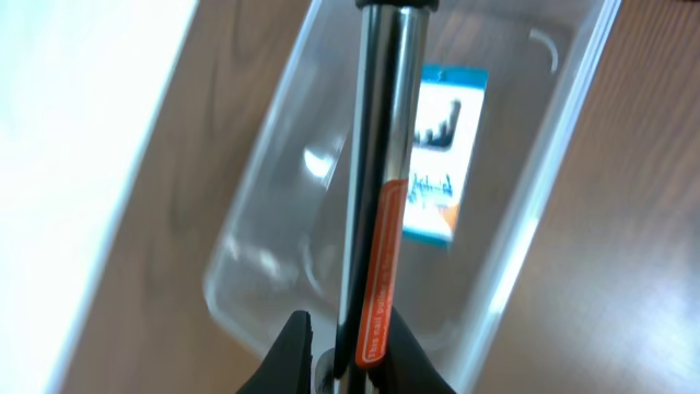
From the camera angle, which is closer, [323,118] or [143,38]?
[323,118]

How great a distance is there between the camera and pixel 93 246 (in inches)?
17.06

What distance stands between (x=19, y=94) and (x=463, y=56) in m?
0.401

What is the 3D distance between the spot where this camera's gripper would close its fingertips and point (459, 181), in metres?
0.202

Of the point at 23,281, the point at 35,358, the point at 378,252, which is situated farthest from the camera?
the point at 35,358

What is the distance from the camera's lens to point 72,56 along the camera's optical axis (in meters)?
0.342

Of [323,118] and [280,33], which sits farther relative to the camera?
[280,33]

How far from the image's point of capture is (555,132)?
0.278m

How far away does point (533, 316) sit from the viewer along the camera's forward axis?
0.268 meters

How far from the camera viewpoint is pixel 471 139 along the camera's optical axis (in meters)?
0.274

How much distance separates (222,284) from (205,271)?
0.091 ft

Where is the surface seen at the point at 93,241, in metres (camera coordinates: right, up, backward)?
(-0.318, -0.053, -0.430)

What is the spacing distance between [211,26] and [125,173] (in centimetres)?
20.8

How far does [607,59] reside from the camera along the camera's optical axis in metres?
0.271

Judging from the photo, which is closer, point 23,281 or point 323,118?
point 323,118

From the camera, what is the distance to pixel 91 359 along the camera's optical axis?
43.7 cm

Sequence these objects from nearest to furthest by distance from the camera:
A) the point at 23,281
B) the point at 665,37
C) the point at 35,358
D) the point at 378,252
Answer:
the point at 378,252 < the point at 665,37 < the point at 23,281 < the point at 35,358

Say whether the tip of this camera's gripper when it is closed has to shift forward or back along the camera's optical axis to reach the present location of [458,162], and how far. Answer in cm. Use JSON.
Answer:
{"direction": "forward", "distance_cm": 18.0}

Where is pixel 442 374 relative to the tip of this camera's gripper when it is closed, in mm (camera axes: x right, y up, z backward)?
(73, -109, -190)

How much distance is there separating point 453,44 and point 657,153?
0.179 meters

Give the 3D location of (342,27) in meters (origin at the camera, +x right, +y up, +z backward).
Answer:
(-0.011, 0.173, -0.362)

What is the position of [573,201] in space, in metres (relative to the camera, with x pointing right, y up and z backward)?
(0.167, -0.003, -0.268)

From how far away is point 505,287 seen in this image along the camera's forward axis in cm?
27.7

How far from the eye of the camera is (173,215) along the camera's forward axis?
415mm

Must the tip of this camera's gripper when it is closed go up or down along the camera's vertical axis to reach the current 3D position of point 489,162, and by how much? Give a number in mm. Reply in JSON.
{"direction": "up", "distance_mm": 63}

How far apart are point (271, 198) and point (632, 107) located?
0.318 meters

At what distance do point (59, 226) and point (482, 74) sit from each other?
464mm
